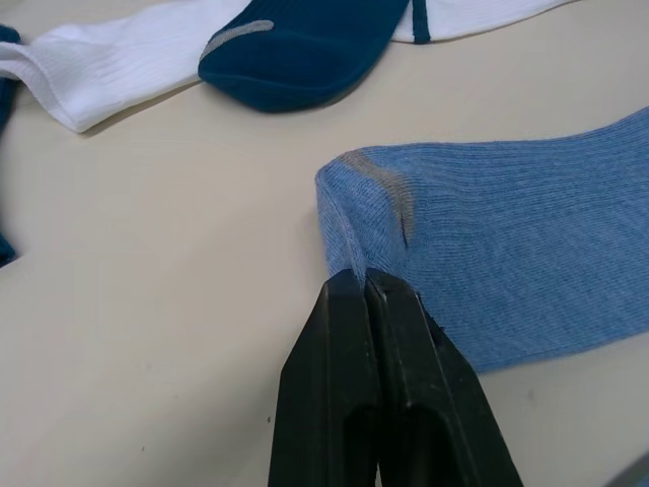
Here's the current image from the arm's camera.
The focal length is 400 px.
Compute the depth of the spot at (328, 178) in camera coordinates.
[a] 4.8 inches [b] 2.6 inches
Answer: a
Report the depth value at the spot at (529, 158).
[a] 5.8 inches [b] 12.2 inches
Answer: a
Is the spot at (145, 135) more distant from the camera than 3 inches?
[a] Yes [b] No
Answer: a
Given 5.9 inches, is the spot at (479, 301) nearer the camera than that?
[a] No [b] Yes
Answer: b
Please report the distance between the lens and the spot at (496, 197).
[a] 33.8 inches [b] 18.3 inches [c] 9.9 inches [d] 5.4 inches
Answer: d
